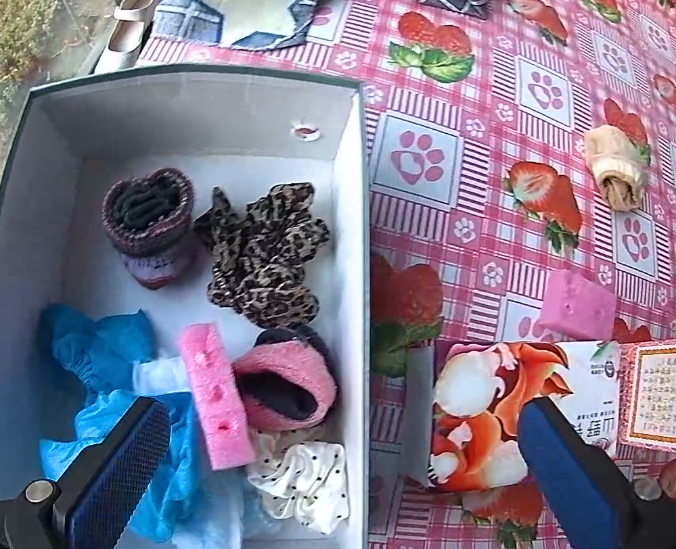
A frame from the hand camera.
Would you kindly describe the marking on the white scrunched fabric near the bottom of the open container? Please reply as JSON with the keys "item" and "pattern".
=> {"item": "white scrunched fabric", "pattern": "small dark polka dots"}
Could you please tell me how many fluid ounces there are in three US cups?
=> There are 24 US fluid ounces in three US cups.
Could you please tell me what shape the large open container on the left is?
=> The large open container on the left is rectangular.
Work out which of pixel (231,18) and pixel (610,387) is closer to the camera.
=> Looks like pixel (610,387).
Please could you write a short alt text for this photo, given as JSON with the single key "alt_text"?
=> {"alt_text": "A robot gripper's view of an open box holding assorted fabric items, on a pink tablecloth decorated with strawberries and paw prints."}
